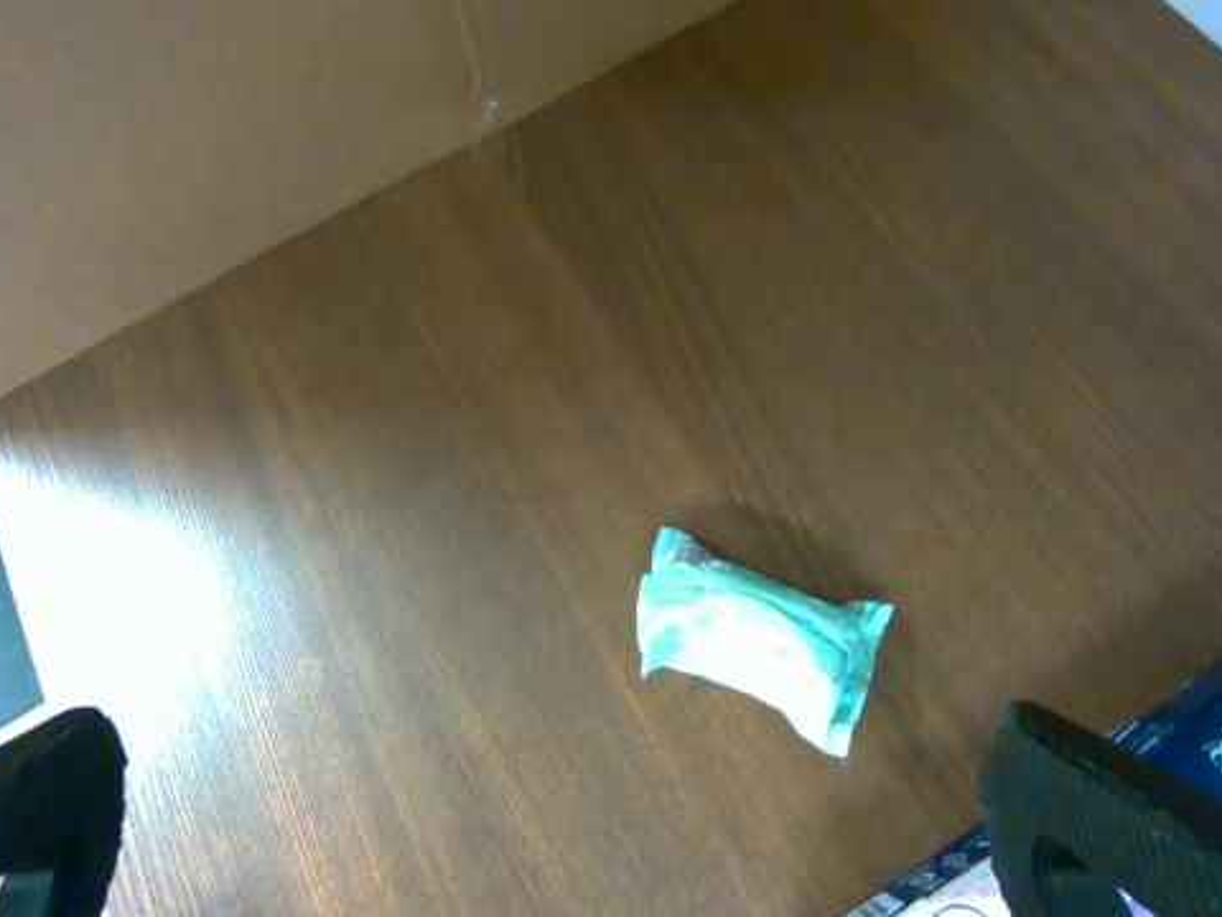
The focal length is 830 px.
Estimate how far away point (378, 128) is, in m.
0.50
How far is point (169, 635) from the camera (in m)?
0.46
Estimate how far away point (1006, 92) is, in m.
0.52
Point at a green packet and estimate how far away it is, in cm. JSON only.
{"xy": [731, 627], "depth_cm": 38.8}
